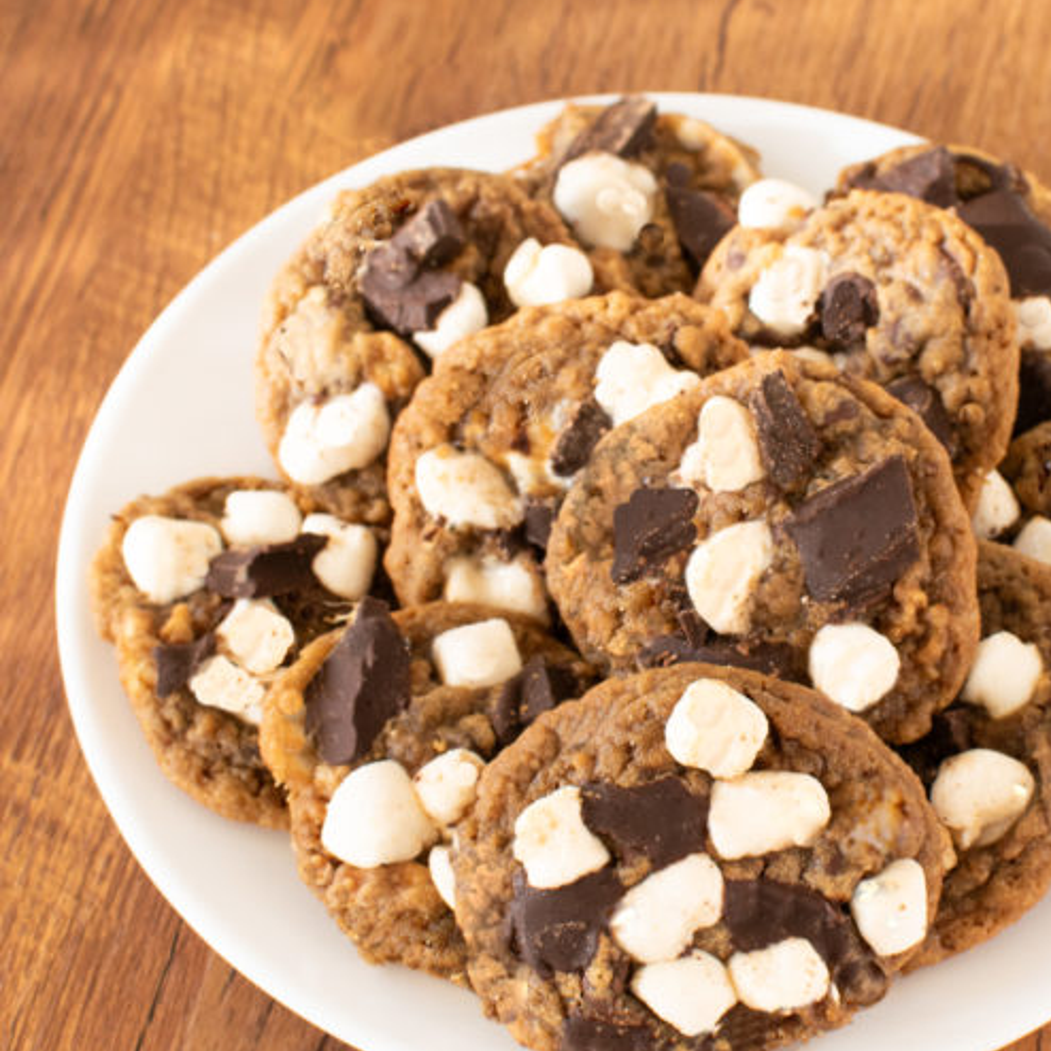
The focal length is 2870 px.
Prompt: Estimate the camera's range to the white plate at (441, 1020). Give it in centimeters. Roughly is fine. Write numbers in words.
Response: fifty-one centimetres

Prompt: What length does the chocolate chunk at (358, 686) have? Give it in centimeters. Roughly is fine. Write numbers in words.
Response: three centimetres

